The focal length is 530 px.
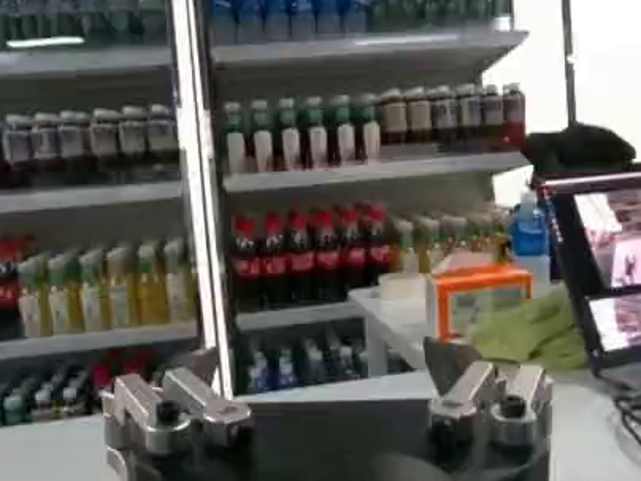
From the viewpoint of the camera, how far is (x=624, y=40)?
2510 millimetres

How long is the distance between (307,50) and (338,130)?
0.738 ft

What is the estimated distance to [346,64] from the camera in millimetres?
1486

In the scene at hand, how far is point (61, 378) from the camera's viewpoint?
4.564 feet

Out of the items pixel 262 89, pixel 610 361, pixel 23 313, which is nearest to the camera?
pixel 610 361

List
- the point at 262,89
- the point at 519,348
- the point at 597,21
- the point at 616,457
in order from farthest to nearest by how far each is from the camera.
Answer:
the point at 597,21 > the point at 262,89 > the point at 519,348 > the point at 616,457

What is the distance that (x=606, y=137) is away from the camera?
4.195 feet

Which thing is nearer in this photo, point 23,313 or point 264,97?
point 23,313

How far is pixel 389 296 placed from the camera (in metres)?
1.11

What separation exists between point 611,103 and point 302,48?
192.2 cm

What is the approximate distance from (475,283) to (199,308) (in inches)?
26.71

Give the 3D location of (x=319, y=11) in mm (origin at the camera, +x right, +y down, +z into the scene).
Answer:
(-3, -621, 1433)

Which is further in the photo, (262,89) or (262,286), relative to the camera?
(262,89)

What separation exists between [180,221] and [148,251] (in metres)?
0.32

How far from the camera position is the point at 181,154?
1.21 meters

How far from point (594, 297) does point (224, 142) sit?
996 millimetres

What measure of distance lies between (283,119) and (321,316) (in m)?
0.53

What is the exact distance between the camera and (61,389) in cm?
135.4

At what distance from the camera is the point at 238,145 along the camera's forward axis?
1362 millimetres

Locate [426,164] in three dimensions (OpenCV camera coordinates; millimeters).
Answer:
(280, -202, 1409)

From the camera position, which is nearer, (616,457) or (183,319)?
(616,457)

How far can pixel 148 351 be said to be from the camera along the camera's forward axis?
58.01 inches

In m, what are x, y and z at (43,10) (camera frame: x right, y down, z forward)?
(-0.708, -0.587, 1.323)
